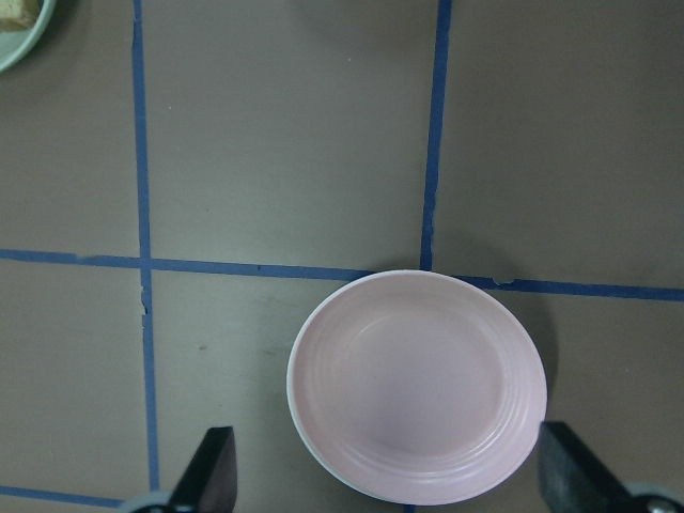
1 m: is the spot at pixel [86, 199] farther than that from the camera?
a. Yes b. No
b
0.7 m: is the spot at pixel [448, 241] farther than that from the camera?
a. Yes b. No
b
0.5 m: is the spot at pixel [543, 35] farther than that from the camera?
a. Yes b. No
b
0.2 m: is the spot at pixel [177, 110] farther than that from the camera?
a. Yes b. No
a
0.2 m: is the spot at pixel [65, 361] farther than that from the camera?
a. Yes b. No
a
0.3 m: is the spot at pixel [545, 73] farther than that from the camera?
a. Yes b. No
a
